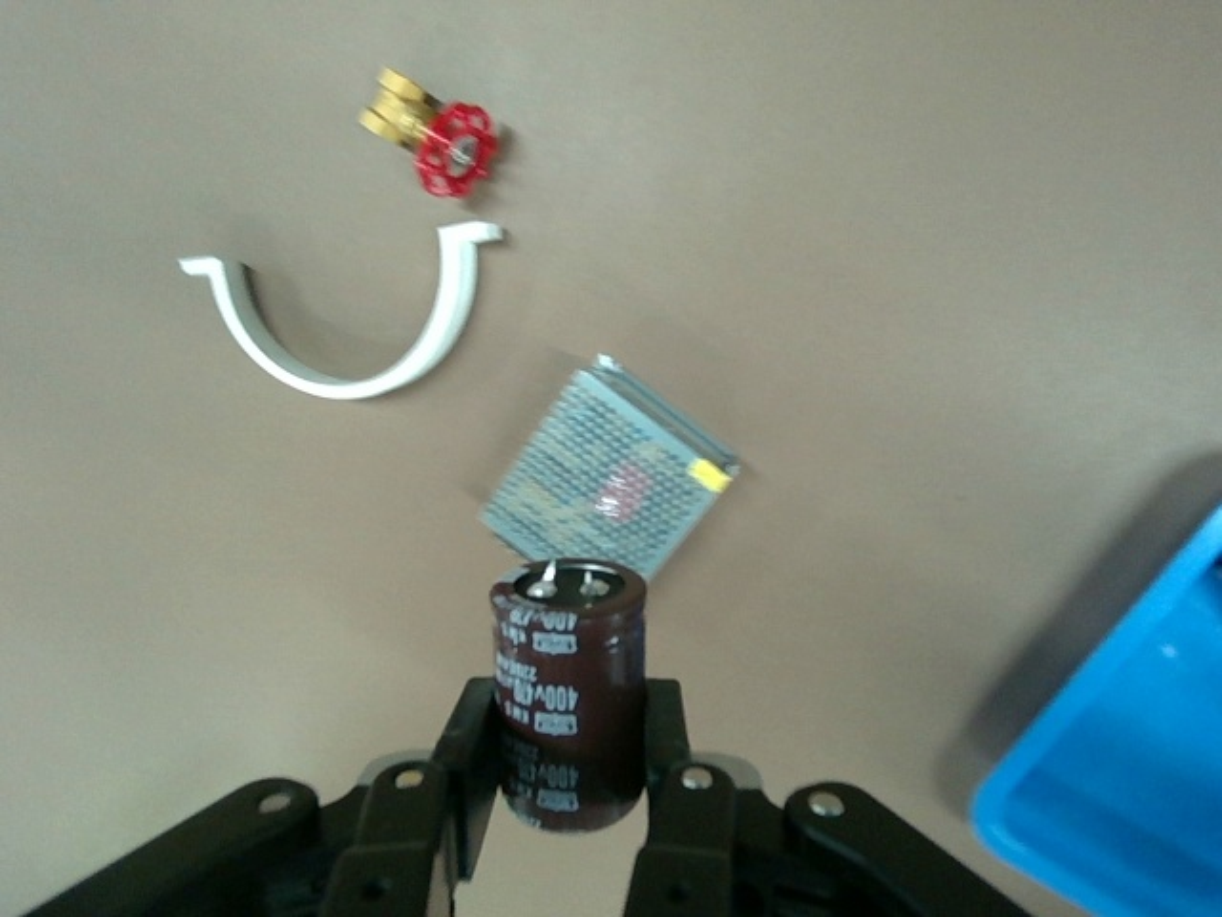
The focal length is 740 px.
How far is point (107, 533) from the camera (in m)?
0.536
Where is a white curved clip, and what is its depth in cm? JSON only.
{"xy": [340, 386], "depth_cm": 45.0}
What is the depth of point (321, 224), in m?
0.448
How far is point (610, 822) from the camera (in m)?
0.138
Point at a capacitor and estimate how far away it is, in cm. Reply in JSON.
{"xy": [569, 686], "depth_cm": 13.0}
